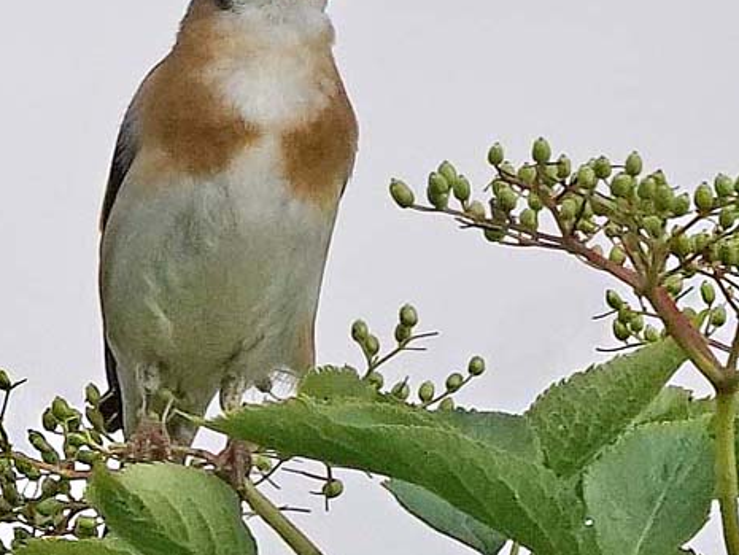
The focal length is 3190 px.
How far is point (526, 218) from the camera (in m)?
0.642
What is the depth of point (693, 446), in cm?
62.1
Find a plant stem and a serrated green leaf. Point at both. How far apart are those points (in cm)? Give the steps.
Plant stem: pixel (738, 541), depth ≈ 61.5 cm
Serrated green leaf: pixel (429, 461), depth ≈ 59.3 cm
Difference in the image plane ≈ 6.1 cm
Depth difference = 61.5 - 59.3 = 2.2 cm
Straight-line distance = sqrt(difference in the image plane^2 + depth difference^2) = sqrt(6.1^2 + 2.2^2) = 6.5 cm
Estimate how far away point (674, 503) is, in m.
0.616
